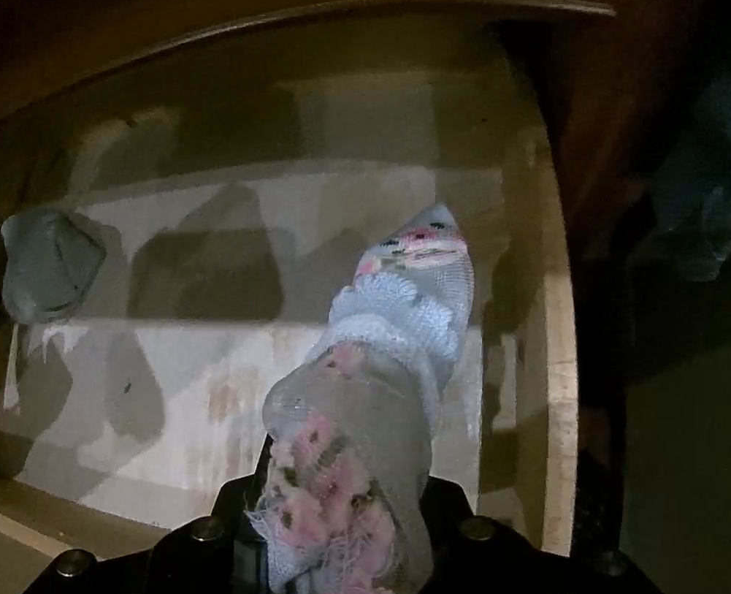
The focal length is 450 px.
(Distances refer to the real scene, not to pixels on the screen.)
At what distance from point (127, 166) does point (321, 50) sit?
0.538 ft

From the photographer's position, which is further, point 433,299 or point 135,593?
point 433,299

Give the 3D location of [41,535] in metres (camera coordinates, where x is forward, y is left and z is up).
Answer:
(0.150, 0.153, -0.111)

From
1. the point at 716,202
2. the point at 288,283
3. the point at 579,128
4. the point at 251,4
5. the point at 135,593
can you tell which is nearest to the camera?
the point at 135,593

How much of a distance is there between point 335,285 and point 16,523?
0.21m

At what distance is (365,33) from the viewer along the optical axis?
0.764ft

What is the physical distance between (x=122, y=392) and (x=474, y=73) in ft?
0.97

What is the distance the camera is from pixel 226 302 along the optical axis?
245 mm

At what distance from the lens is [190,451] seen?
0.729 ft

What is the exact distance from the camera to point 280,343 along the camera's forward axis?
9.15 inches

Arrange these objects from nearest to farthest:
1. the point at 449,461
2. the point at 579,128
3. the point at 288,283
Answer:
1. the point at 579,128
2. the point at 449,461
3. the point at 288,283

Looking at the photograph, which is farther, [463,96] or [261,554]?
[463,96]

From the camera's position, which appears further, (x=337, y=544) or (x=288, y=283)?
(x=288, y=283)

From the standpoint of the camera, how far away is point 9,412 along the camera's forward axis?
0.818ft

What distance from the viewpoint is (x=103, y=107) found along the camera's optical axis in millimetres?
275

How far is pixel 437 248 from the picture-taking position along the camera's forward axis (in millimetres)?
119

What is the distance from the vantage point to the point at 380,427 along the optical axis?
0.276 feet

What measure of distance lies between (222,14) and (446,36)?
166mm

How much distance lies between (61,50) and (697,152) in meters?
0.23

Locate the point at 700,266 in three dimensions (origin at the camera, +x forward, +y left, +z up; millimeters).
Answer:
(155, -145, 16)

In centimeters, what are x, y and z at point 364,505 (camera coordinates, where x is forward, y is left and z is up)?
(7.1, 0.0, -3.6)

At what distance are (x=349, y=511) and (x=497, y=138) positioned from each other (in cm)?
23.5

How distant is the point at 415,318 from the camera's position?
10.9cm
